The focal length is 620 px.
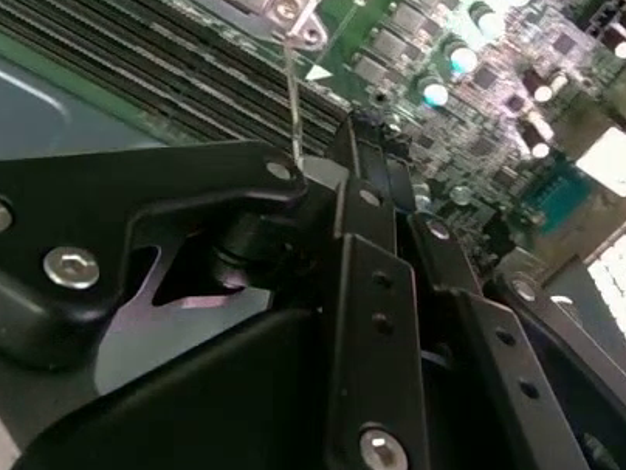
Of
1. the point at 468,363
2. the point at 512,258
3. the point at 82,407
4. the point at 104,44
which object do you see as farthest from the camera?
the point at 512,258

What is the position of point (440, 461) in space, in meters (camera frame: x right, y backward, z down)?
(0.015, -0.075, 0.027)

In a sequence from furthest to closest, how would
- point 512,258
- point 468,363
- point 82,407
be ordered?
point 512,258 > point 468,363 > point 82,407

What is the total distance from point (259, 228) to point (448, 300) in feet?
0.110

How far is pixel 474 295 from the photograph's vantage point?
10.1 centimetres

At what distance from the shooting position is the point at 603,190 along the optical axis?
0.708 ft

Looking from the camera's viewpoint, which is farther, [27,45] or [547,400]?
[27,45]

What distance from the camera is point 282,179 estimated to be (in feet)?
0.359

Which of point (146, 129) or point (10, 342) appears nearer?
point (10, 342)

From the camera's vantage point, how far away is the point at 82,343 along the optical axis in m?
0.072

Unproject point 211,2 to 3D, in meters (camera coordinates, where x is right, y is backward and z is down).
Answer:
(-0.033, -0.193, -0.074)

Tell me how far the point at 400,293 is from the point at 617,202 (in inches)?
5.91

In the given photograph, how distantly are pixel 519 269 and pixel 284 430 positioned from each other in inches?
6.86

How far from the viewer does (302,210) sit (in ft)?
0.372

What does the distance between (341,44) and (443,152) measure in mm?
57

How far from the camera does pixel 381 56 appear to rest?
20.1 cm

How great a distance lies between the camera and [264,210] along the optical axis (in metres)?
0.106

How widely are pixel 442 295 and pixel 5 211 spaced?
66 millimetres

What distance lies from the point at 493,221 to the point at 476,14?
0.271 ft

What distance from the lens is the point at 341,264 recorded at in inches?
3.59

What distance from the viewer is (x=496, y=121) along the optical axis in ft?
0.716

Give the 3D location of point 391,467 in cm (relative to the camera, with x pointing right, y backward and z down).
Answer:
(0.8, -6.3, 2.3)

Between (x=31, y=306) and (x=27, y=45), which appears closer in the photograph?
(x=31, y=306)
